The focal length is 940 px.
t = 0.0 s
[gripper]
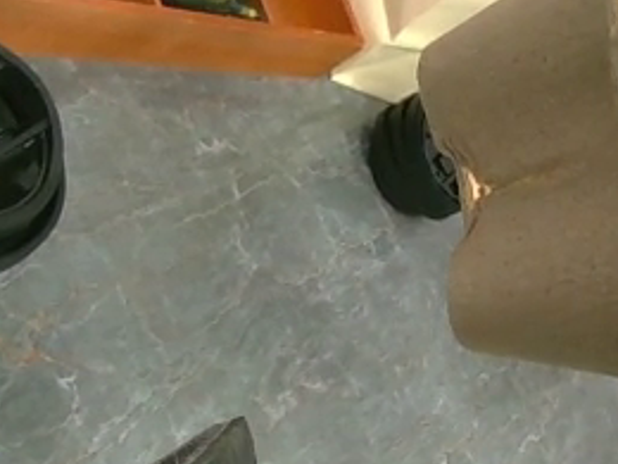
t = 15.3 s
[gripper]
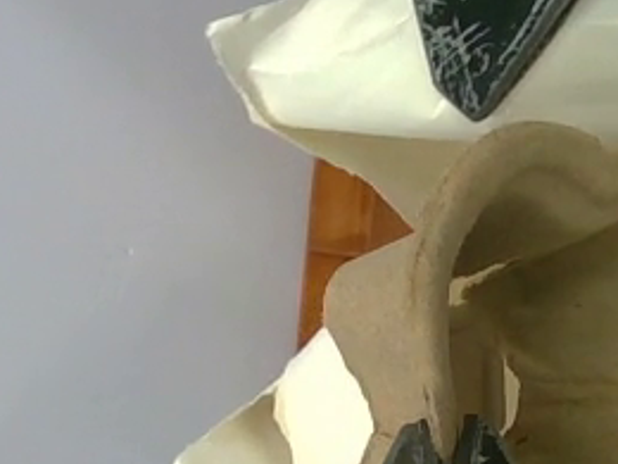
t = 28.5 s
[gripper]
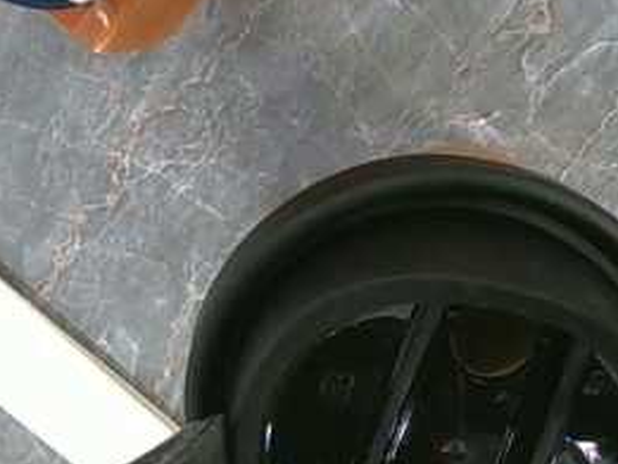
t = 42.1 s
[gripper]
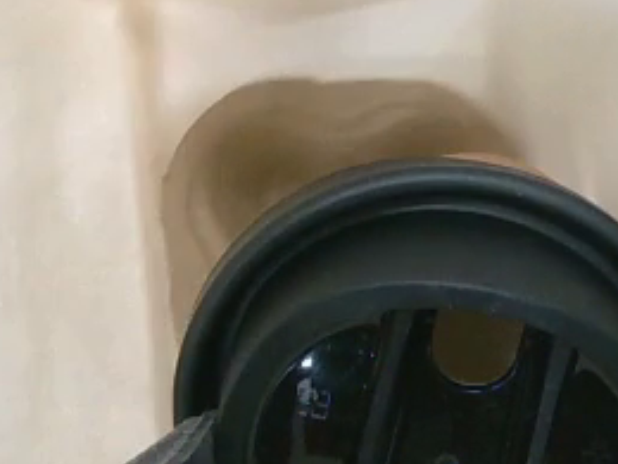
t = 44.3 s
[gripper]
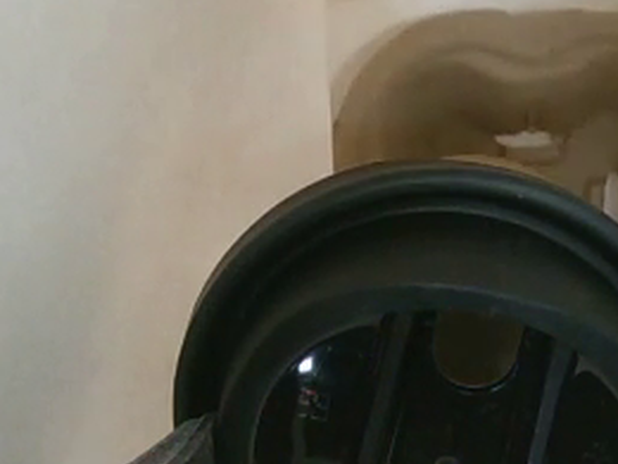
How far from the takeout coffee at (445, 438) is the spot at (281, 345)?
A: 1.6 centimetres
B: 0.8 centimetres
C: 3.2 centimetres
C
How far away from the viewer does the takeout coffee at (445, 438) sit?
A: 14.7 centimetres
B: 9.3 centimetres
A
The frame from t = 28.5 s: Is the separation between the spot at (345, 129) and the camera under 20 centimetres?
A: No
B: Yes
A
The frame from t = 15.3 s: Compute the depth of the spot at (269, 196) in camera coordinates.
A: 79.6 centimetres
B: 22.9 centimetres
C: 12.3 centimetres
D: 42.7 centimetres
A
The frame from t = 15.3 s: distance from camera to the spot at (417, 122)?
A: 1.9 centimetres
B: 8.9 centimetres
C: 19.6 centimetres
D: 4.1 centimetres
C
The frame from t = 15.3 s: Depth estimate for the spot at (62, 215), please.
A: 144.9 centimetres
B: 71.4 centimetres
B
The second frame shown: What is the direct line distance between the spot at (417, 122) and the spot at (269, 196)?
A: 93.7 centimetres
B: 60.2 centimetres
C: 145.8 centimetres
B
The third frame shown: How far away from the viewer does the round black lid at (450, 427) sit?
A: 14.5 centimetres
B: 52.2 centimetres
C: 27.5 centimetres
A
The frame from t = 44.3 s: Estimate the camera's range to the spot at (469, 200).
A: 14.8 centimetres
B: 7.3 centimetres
A
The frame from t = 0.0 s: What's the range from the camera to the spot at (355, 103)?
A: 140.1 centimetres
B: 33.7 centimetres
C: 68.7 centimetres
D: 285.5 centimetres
C
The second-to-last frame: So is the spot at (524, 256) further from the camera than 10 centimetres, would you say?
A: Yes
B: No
A
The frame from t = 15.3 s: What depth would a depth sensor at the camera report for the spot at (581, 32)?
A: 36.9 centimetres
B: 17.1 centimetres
B
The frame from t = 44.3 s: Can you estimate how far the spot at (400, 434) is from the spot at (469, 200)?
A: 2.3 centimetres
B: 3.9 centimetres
B
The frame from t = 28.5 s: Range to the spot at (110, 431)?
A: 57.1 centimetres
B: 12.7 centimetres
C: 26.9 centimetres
C
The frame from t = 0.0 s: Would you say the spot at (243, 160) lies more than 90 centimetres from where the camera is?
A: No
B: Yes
A
